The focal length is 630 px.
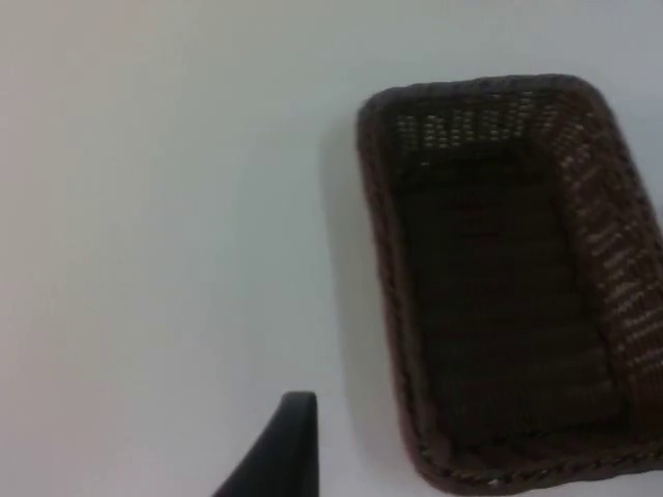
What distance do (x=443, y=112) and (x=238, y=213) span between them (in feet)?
0.593

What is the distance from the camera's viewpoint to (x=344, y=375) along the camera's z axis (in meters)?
0.443

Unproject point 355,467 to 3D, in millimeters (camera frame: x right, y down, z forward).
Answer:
(13, 135, 415)

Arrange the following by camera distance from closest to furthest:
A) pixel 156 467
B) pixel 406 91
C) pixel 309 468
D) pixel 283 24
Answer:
pixel 309 468 → pixel 156 467 → pixel 406 91 → pixel 283 24

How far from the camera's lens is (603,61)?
602mm

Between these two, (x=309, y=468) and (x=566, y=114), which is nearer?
(x=309, y=468)

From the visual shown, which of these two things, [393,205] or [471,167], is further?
[471,167]

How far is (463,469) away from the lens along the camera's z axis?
1.150ft

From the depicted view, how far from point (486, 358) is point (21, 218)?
363mm

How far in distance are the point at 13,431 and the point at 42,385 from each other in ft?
0.108

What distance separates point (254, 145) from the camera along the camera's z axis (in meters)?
0.536

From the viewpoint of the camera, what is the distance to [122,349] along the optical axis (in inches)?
17.51

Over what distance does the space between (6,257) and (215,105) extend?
0.209 m

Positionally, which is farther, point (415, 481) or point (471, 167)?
point (471, 167)

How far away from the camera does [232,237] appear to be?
492mm

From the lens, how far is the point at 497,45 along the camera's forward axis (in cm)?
60.7

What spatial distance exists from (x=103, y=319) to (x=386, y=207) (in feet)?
0.709

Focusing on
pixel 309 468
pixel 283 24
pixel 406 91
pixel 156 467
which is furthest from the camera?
pixel 283 24

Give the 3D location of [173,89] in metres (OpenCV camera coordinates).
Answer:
(-0.143, -0.150, 0.561)

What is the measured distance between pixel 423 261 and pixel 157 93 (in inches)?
10.92

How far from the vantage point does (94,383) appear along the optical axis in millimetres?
432

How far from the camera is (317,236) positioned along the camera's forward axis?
0.496m

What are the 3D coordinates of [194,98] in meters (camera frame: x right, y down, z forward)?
(-0.124, -0.141, 0.558)
